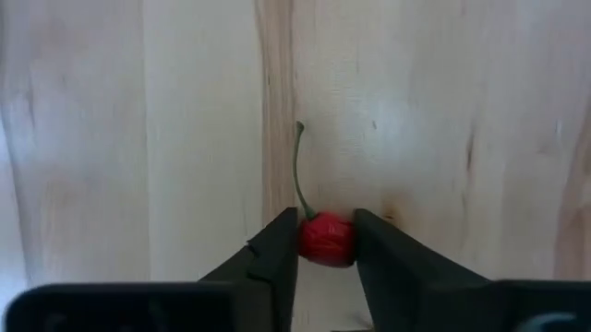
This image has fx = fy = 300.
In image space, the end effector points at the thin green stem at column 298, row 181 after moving up.
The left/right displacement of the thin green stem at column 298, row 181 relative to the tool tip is 0.010 metres to the left.
